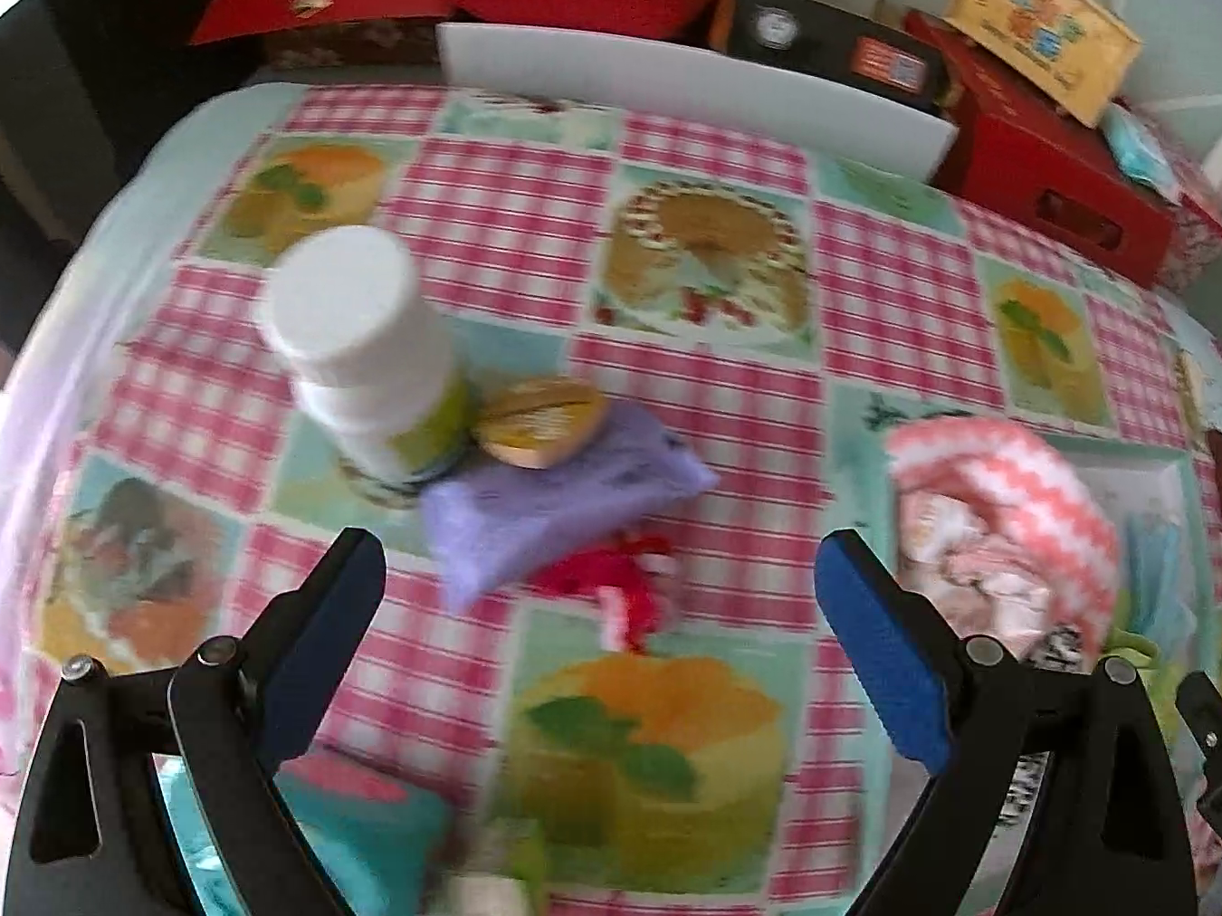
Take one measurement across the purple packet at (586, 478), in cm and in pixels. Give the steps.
Real size ≈ 10.6 cm
Edge pixels: (432, 554), (674, 435)
Size in pixels = √((674 - 432)² + (554 - 435)²) = 270 px
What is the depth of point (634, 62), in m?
0.360
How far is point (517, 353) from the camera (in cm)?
26.0
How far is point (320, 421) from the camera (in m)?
0.174
